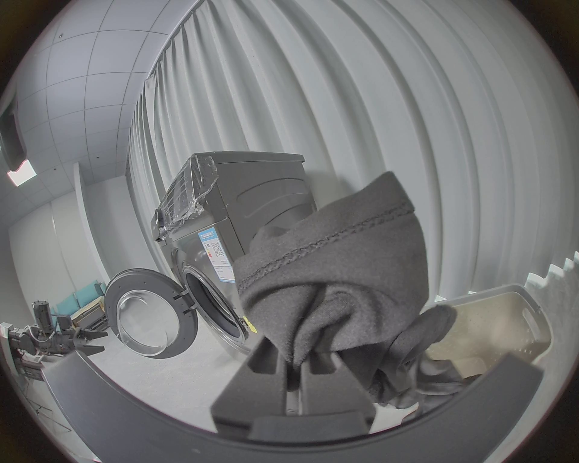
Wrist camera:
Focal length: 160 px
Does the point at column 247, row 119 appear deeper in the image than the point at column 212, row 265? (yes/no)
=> yes
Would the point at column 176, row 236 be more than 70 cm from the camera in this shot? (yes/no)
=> no
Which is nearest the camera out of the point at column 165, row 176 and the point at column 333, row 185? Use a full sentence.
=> From the camera's viewpoint, the closer of the point at column 165, row 176 and the point at column 333, row 185 is the point at column 333, row 185.
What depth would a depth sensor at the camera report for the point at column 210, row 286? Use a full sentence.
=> The point at column 210, row 286 lies at roughly 37.5 cm from the camera.
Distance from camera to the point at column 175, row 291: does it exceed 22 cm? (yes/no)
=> yes
